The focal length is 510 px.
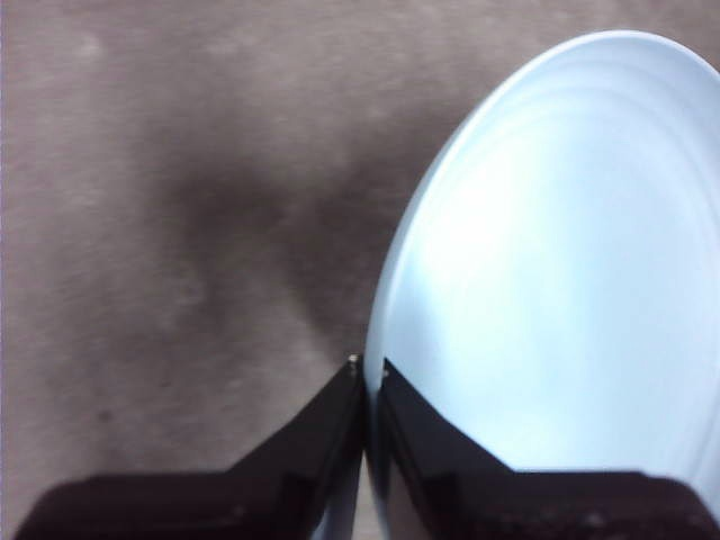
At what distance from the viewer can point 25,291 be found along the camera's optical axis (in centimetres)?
24.4

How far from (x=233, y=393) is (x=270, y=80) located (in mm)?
176

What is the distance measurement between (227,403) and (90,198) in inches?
4.94

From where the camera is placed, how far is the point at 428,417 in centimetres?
9.7

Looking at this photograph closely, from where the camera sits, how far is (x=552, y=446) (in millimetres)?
179

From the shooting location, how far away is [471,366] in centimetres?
16.5

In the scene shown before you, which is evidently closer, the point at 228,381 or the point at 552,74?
the point at 552,74

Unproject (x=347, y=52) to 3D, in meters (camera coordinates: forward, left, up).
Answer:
(0.308, 0.013, 0.132)

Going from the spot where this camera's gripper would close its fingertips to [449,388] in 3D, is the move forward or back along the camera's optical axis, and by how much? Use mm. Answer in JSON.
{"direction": "forward", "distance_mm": 27}

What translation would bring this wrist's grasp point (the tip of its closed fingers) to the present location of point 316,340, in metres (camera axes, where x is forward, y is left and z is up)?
(0.124, 0.026, -0.008)

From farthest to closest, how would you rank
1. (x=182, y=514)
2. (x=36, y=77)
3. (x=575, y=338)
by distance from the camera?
(x=36, y=77), (x=575, y=338), (x=182, y=514)

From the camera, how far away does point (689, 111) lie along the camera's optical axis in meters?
0.186

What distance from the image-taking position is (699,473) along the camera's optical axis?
20.9 centimetres

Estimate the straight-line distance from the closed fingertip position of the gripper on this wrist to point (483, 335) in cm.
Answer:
5.1

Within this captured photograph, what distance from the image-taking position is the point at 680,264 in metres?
0.208

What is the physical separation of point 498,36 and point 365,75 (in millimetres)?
95

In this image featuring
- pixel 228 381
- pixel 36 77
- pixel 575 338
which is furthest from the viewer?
pixel 36 77

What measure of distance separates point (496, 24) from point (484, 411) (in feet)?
0.876

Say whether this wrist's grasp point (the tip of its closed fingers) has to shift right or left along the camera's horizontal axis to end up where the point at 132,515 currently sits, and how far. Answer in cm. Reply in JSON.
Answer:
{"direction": "left", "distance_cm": 2.4}

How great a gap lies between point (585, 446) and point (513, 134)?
4.49 inches

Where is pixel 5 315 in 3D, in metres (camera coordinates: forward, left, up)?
(0.240, 0.170, -0.021)

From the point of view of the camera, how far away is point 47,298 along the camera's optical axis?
24.5cm

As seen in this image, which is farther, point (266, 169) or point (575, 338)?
point (266, 169)

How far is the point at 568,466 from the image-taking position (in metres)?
0.180

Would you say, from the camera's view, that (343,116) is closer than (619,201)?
No

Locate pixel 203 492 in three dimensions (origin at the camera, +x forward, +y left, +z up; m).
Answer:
(0.055, 0.018, -0.024)

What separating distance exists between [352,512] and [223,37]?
10.92 inches
